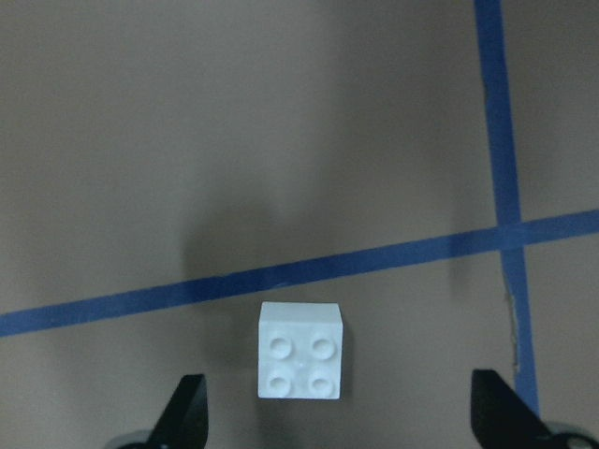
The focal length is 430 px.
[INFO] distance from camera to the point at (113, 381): 18.9 centimetres.
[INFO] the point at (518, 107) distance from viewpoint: 17.0 centimetres.
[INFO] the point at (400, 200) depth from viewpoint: 17.6 centimetres.
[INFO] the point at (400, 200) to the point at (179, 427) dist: 11.4 centimetres.
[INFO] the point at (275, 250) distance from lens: 17.9 centimetres.
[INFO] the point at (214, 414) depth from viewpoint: 19.4 centimetres.
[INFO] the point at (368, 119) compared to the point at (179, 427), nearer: The point at (179, 427).
